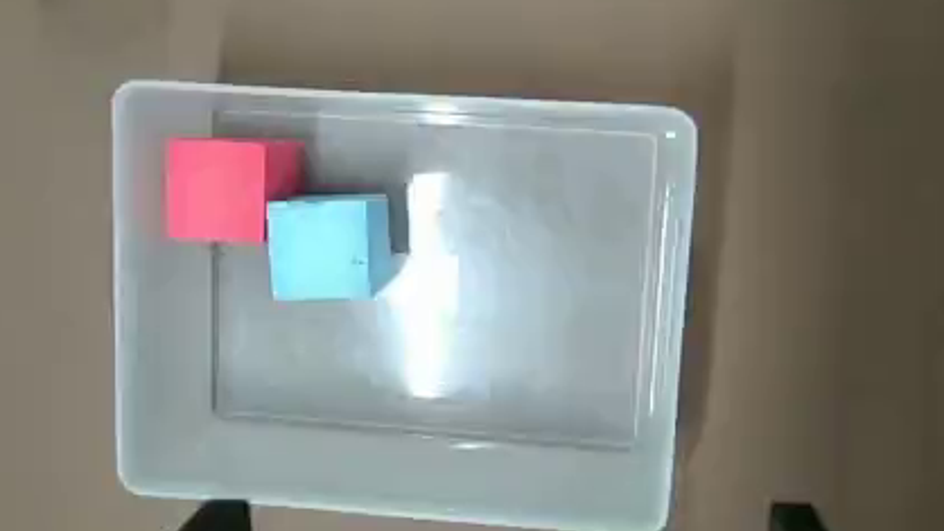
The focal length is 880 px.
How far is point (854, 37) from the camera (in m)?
0.550
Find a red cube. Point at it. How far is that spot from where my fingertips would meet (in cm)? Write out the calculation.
Where the fingertips would meet: at (515, 516), depth ≈ 15.6 cm
Red cube: at (222, 190), depth ≈ 52.2 cm
Ahead = object depth - fingertip depth = 52.2 - 15.6 = 36.6 cm
Right of the fingertips ≈ -19.4 cm
Down from the fingertips ≈ -7.5 cm
Total distance = √(ahead² + right² + down²) = √(36.6² + (-19.4)² + (-7.5)²) = 42.1 cm
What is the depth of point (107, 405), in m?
0.611
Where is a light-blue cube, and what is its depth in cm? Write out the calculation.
Position in the image: (330, 247)
Edges: (269, 247), (389, 247)
Span in the image = 389 - 269 = 120 px
Actual span ≈ 7.1 cm
Distance from the camera = focal length × actual span / span in the image = 880 × 7.1 / 120 = 52.1 cm
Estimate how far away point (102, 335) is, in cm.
60.5
